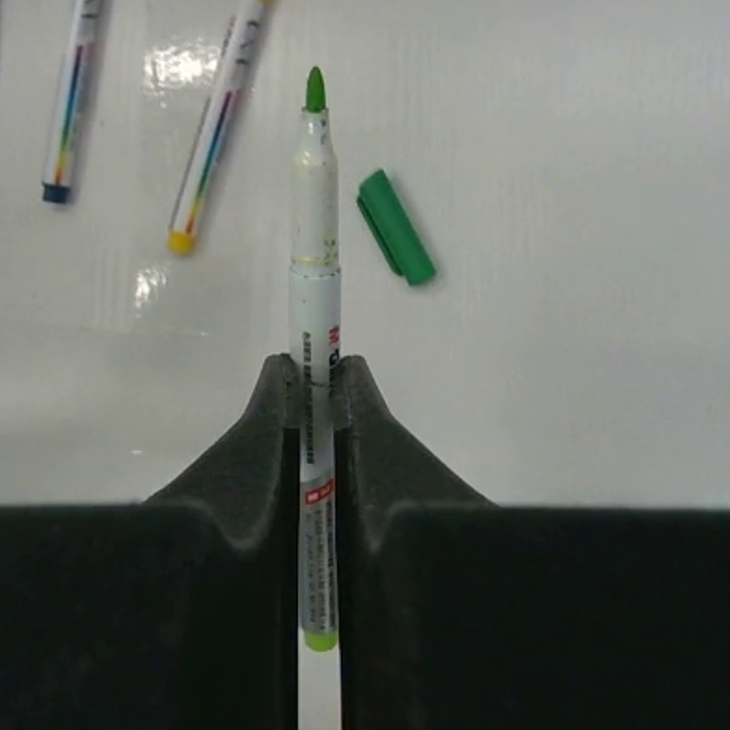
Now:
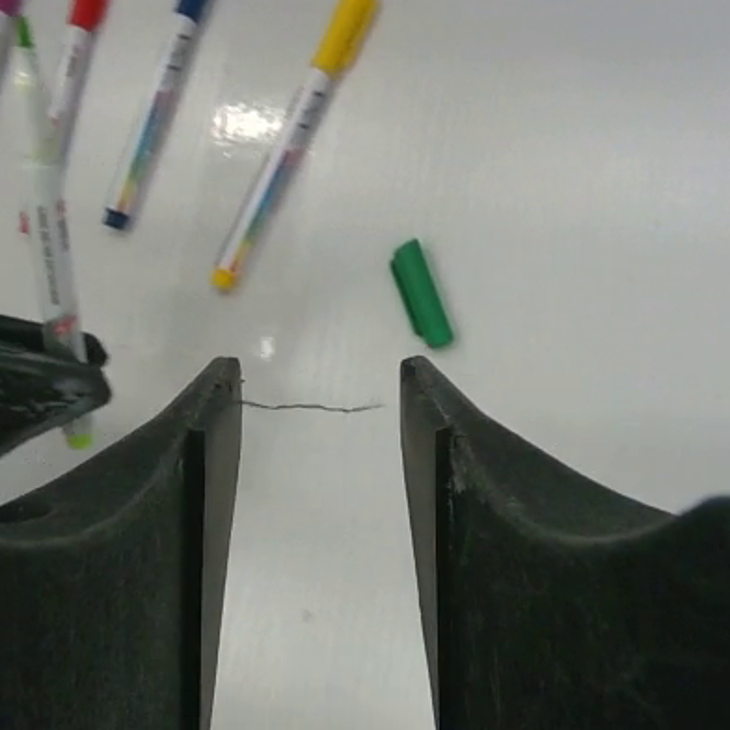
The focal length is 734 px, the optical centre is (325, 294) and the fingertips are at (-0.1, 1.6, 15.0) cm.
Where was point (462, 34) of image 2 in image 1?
out of view
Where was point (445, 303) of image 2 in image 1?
[422, 236]
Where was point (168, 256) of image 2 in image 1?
[118, 224]
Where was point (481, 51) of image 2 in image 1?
out of view
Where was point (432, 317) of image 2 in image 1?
[410, 253]
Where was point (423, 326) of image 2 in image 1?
[401, 264]
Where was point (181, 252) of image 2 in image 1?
[131, 218]
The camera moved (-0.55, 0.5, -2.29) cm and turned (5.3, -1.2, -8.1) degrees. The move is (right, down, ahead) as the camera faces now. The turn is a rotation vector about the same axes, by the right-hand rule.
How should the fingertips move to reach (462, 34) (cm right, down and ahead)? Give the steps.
Match in image 1: out of view, so can't triangulate
Estimated depth ≈ 29.8 cm
Right of the camera = (x - centre x) × depth / focal length = (462 - 325) × 29.8 / 734 = 5.6 cm
Down from the camera = (y - centre y) × depth / focal length = (34 - 294) × 29.8 / 734 = -10.6 cm
From the fingertips = (right, down, depth) - fingertips = (5.6, -10.6, 29.8) - (-0.1, 1.6, 15.0) = (5.7, -12.2, 14.8) cm
Between the fingers? no
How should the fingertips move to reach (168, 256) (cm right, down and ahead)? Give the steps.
Match in image 1: (118, 224)
Lens distortion: small
Without the rotation = (118, 224) rotated by (-5.3, 1.2, 8.1) degrees = (143, 265)
Disparity in x = 143 - 168 = -25 px
Pixels from centre = 143 - 325 = -182 px
Depth = (focal length × move right - pixels from centre × move ahead) / disparity = (734 × (-0.55) - (-182) × (-2.29)) / (-25) = (-403.7 - 416.78) / (-25) = -820.48 / (-25) = 32.8 cm
Right of the camera = (x - centre x) × depth / focal length = (168 - 325) × 32.8 / 734 = -7.0 cm
Down from the camera = (y - centre y) × depth / focal length = (256 - 294) × 32.8 / 734 = -1.7 cm
From the fingertips = (right, down, depth) - fingertips = (-7.0, -1.7, 32.8) - (-0.1, 1.6, 15.0) = (-6.9, -3.3, 17.8) cm
Between the fingers? no
